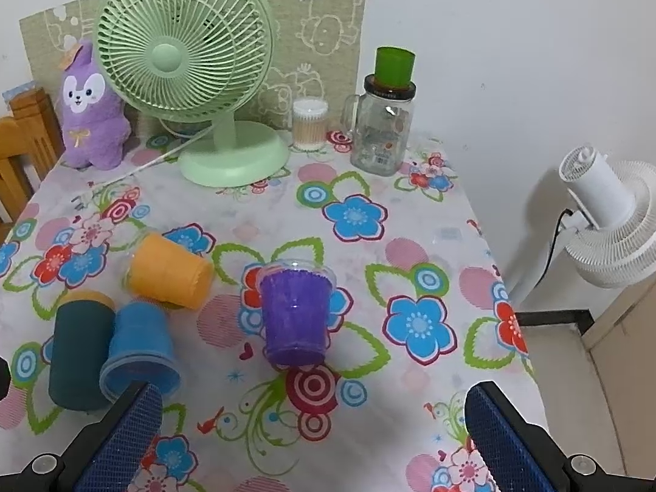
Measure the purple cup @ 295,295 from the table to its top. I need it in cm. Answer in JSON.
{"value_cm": 7}
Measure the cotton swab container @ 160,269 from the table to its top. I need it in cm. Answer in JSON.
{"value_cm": 7}
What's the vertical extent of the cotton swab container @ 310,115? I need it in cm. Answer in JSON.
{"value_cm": 7}
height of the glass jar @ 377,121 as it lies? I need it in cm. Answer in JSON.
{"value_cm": 13}
